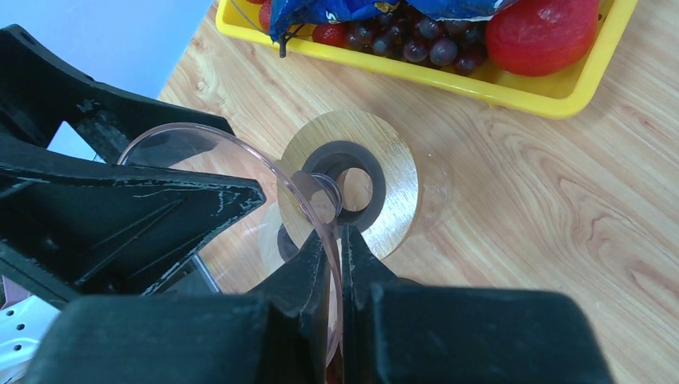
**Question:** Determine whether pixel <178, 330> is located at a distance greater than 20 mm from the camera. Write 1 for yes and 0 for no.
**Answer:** 1

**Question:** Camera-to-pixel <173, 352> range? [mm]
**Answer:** The camera is 31 mm from pixel <173, 352>.

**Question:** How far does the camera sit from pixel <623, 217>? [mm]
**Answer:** About 260 mm.

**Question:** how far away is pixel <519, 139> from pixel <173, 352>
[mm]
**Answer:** My estimate is 321 mm.

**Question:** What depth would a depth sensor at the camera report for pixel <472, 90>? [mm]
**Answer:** I'd say 254 mm.

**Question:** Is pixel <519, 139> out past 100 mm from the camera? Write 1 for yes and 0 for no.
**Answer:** 1

